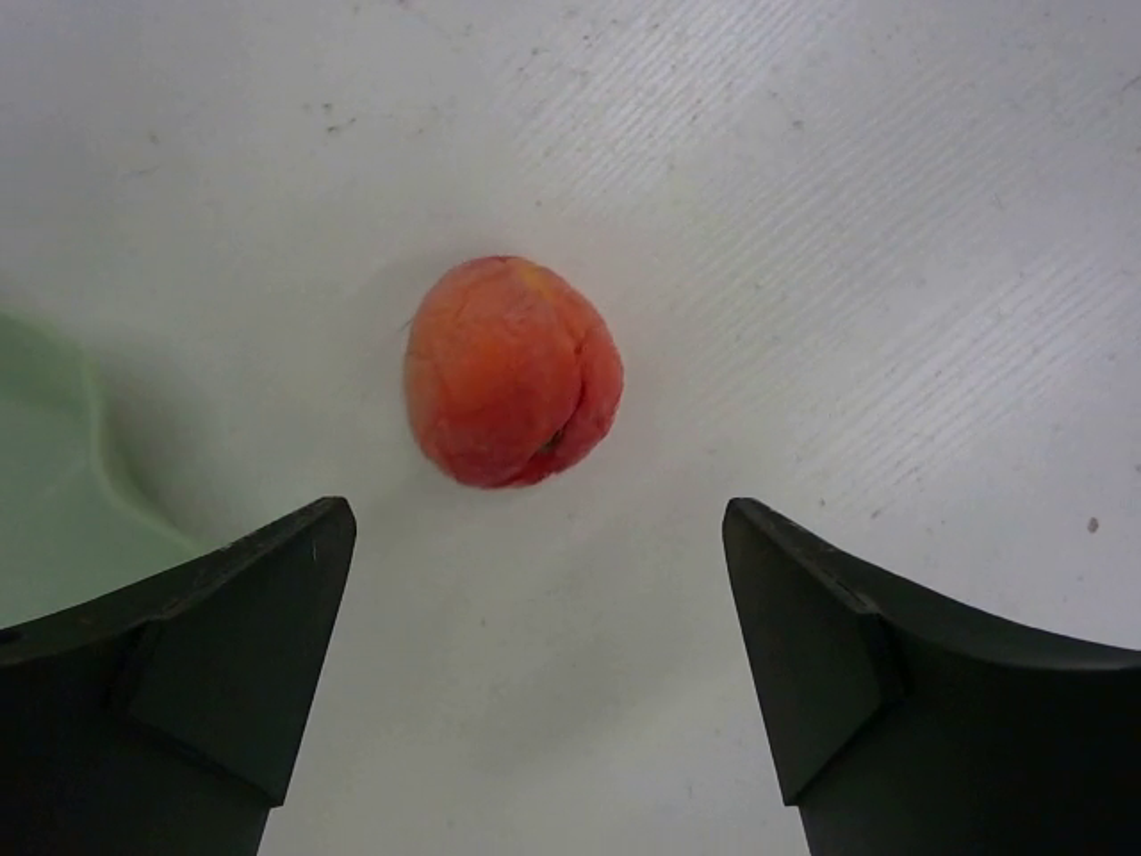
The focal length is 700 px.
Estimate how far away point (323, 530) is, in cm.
13.6
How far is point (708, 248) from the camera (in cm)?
22.8
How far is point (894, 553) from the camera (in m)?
0.252
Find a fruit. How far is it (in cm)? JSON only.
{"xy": [512, 364], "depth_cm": 17.8}
